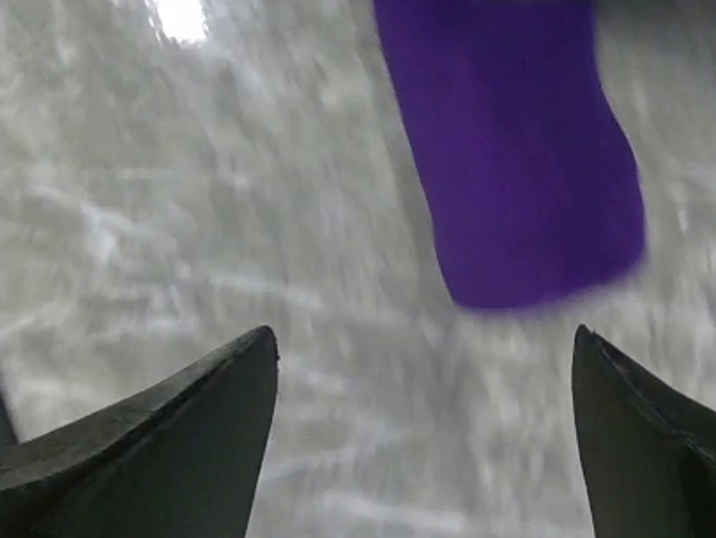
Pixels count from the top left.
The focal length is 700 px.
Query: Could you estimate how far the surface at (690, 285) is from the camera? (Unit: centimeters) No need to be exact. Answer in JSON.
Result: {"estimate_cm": 25}
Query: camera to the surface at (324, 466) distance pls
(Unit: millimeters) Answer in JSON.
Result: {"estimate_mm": 275}
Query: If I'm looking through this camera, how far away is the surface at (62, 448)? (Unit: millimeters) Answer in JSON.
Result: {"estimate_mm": 90}
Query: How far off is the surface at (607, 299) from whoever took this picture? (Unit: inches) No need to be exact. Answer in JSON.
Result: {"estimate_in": 10}
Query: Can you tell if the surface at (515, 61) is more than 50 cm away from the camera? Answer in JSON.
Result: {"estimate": false}
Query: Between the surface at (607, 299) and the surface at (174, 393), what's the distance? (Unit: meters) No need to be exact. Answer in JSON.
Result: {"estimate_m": 0.19}
